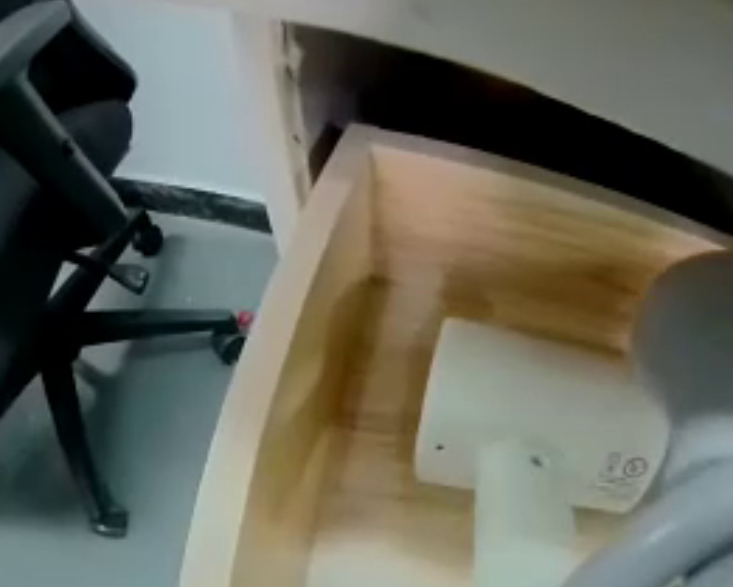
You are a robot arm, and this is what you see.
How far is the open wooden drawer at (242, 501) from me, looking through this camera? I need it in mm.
113 mm
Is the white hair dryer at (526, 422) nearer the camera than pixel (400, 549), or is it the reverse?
The white hair dryer at (526, 422)
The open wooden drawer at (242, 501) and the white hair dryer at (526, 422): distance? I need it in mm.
87 mm
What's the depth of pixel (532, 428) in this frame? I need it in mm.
120 mm
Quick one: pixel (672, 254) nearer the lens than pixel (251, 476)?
No
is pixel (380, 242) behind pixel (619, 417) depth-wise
Yes
